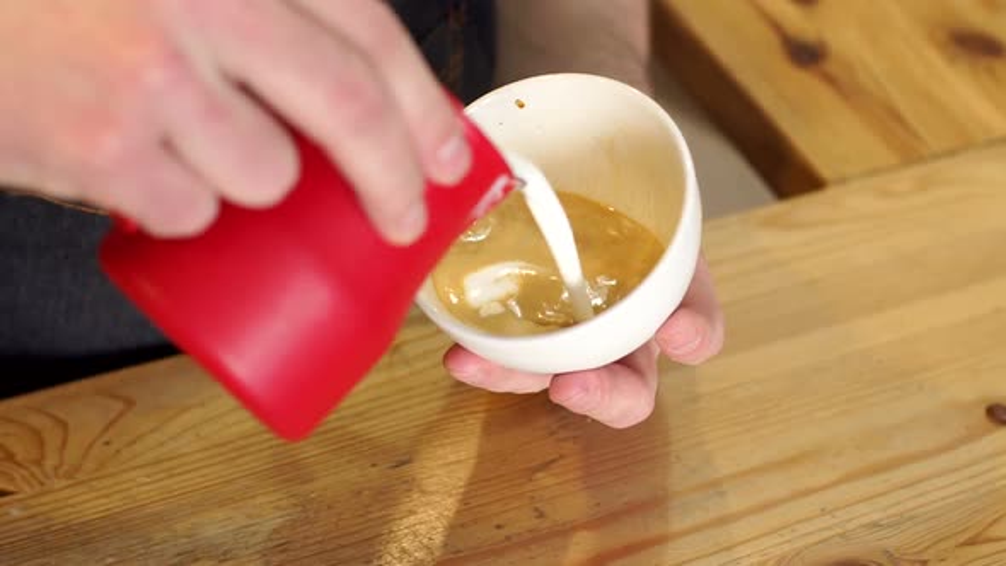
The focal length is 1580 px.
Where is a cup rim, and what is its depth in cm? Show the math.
Location: (645, 282)
Endpoints: (495, 343), (662, 108)
Size in pixels = sqrt((662 - 495)**2 + (343 - 108)**2) = 288 px
Physical size ~ 9.8 cm
Distance from the camera = focal length * physical size / size in pixels = 1580 * 9.8 / 288 = 53.8 cm
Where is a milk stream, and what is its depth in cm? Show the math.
Location: (555, 232)
Endpoints: (517, 155), (590, 317)
Size in pixels = sqrt((590 - 517)**2 + (317 - 155)**2) = 178 px
Physical size ~ 6.1 cm
Distance from the camera = focal length * physical size / size in pixels = 1580 * 6.1 / 178 = 54.1 cm
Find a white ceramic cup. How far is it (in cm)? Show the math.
Location: (604, 173)
Endpoints: (583, 367), (601, 77)
Size in pixels = sqrt((601 - 583)**2 + (367 - 77)**2) = 291 px
Physical size ~ 10.7 cm
Distance from the camera = focal length * physical size / size in pixels = 1580 * 10.7 / 291 = 58.1 cm
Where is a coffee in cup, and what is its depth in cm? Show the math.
Location: (529, 270)
Endpoints: (435, 288), (659, 241)
Size in pixels = sqrt((659 - 435)**2 + (288 - 241)**2) = 229 px
Physical size ~ 8.6 cm
Distance from the camera = focal length * physical size / size in pixels = 1580 * 8.6 / 229 = 59.3 cm
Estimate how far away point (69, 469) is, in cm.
61.2
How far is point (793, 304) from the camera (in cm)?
65.0
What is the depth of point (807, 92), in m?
0.766
